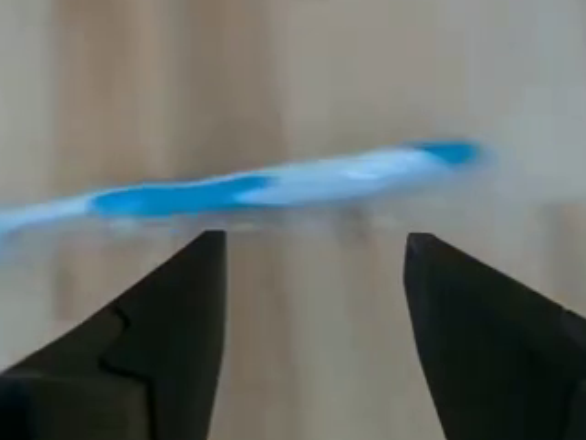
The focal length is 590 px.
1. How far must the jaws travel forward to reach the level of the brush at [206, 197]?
79 millimeters
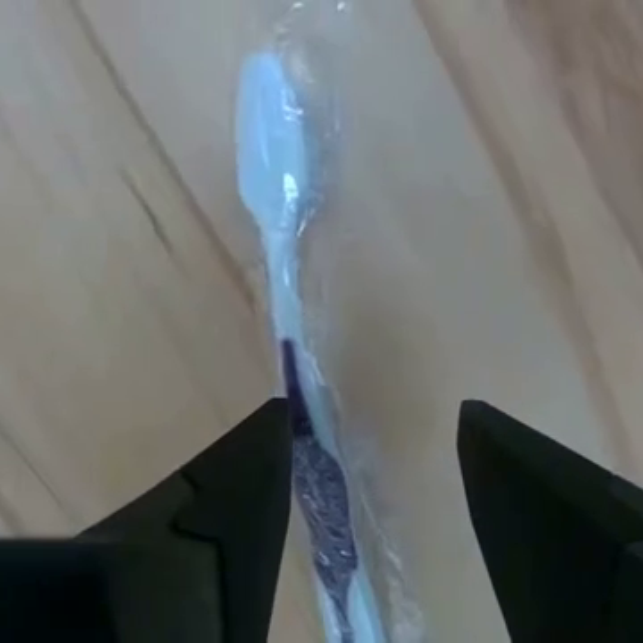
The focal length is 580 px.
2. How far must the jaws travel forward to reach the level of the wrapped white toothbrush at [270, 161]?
29 millimeters
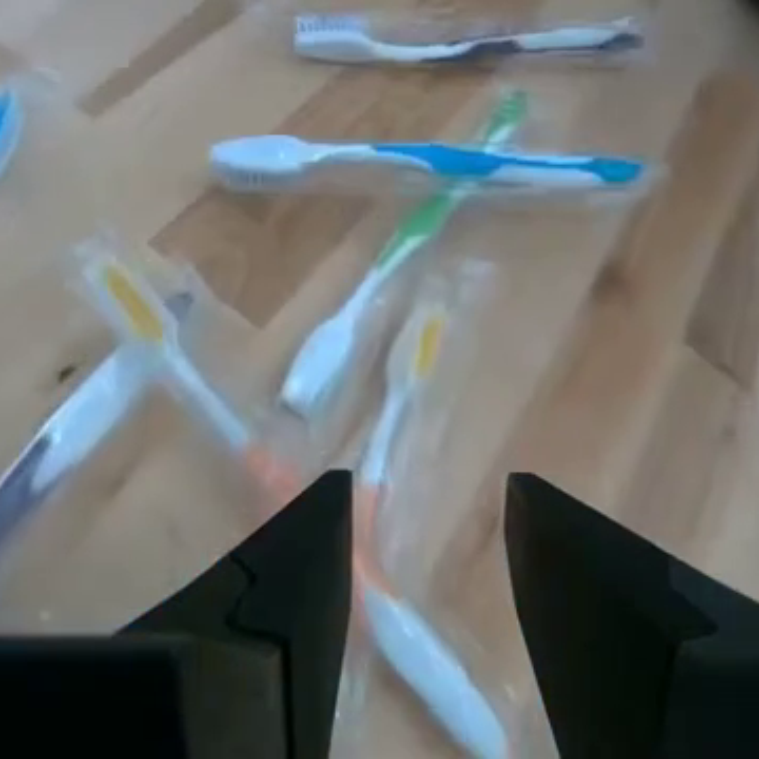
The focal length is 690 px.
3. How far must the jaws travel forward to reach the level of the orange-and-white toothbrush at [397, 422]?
108 millimeters
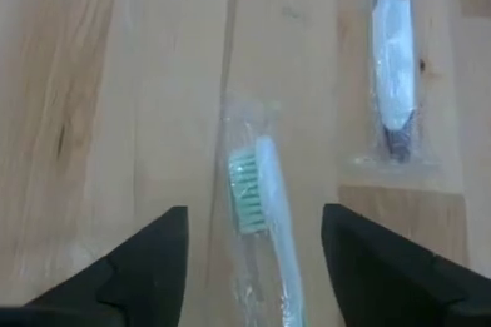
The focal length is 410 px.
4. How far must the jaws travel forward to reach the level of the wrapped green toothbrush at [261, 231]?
22 millimeters
